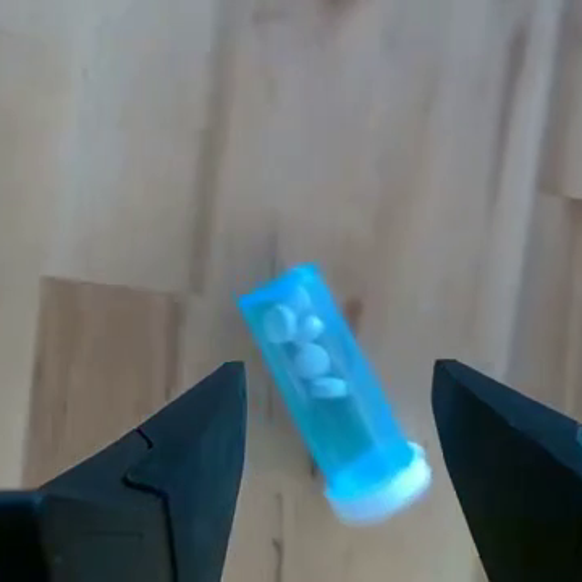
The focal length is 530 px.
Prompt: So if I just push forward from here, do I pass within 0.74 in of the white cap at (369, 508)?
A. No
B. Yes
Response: A.

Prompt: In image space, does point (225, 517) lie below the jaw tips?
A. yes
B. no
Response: A.

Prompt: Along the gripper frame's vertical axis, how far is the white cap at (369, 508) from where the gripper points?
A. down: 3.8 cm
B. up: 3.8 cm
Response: A.

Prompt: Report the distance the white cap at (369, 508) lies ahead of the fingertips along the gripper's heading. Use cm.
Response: 0.5 cm

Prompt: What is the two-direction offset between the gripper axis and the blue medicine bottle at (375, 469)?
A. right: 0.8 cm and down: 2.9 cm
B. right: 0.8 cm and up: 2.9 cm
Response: A.

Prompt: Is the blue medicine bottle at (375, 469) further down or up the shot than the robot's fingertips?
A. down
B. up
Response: A.

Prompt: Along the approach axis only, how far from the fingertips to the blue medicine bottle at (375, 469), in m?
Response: 0.008 m

